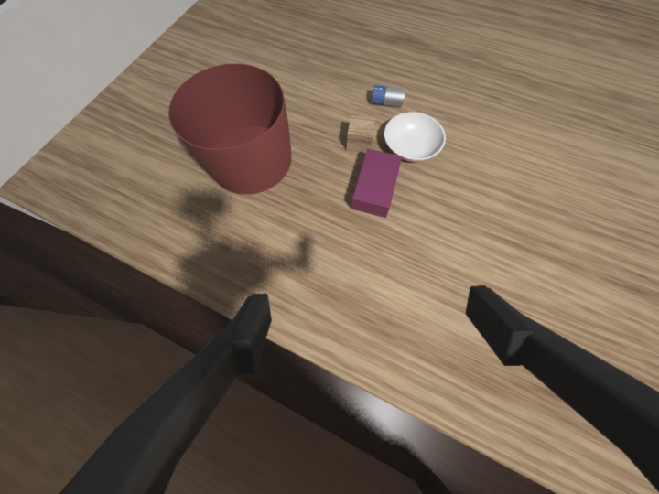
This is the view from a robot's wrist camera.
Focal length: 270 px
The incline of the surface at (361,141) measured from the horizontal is 89 deg.
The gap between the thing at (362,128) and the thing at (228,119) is 10.0 cm.
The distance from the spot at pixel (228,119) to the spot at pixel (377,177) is 30.2 cm.
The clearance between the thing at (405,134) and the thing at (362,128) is 2.0 cm.
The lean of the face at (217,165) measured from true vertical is 2 deg.
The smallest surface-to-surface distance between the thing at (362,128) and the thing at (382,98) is 7.4 cm.
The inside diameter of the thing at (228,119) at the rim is 16.6 cm.
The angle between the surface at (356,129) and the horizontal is 0 deg.
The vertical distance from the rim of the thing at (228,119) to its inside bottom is 12.0 cm.
